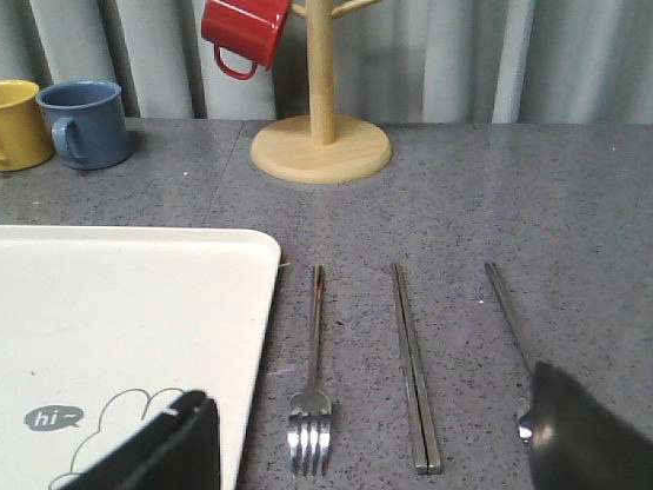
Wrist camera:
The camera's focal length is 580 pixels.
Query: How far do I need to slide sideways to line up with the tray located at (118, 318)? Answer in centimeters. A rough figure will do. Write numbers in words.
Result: Left eighteen centimetres
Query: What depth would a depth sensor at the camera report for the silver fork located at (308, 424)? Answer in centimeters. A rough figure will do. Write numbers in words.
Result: Thirty-three centimetres
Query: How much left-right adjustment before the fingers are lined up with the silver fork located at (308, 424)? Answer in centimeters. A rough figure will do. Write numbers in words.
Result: Left four centimetres
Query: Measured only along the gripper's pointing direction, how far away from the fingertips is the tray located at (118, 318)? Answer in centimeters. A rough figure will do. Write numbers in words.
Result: Twenty-six centimetres
